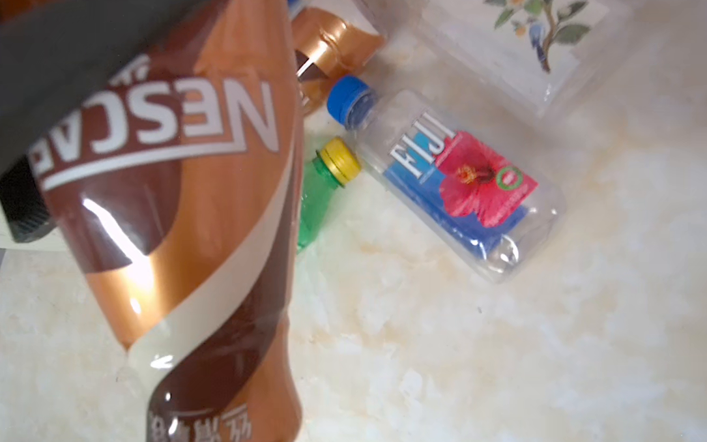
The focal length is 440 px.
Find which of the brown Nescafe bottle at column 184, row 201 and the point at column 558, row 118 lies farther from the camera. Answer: The point at column 558, row 118
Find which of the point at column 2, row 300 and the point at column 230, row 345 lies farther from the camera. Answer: The point at column 2, row 300
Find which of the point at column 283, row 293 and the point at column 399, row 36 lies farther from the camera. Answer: The point at column 399, row 36
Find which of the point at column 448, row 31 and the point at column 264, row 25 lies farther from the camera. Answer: The point at column 448, row 31
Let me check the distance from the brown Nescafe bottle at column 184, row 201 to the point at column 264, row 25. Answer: 3.6 cm
